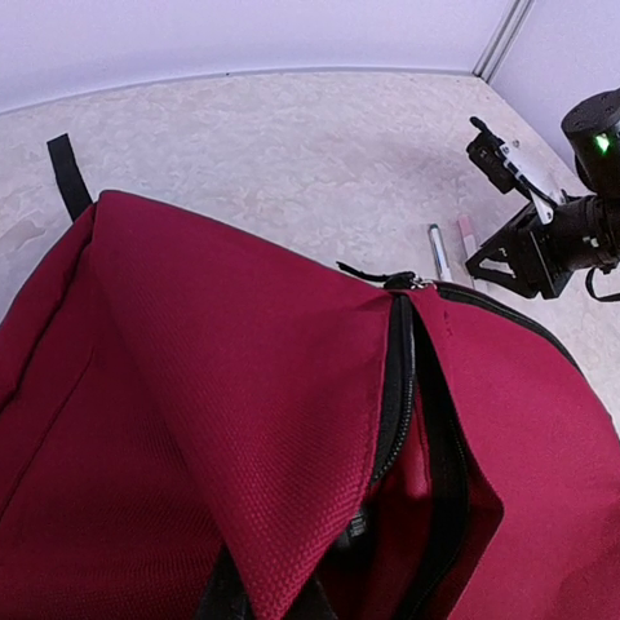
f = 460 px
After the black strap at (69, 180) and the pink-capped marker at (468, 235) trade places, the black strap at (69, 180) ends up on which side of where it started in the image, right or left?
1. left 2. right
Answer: 2. right
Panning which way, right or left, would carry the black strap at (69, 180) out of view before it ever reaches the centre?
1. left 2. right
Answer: 2. right
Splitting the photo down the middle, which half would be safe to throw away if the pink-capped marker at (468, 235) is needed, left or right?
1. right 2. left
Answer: 2. left
